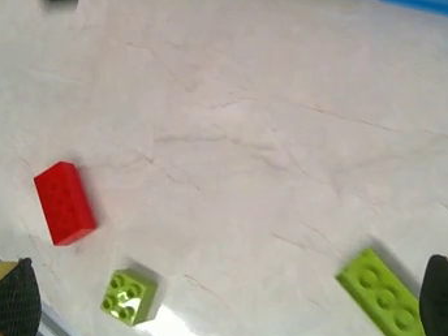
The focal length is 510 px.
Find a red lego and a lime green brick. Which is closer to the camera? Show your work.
Red lego: pixel (63, 197), depth ≈ 42.9 cm
Lime green brick: pixel (375, 288), depth ≈ 33.4 cm
Compare the depths: 33.4 < 42.9
Closer: lime green brick
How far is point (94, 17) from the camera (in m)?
0.49
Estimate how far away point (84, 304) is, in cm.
42.0
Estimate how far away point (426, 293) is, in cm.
9.2
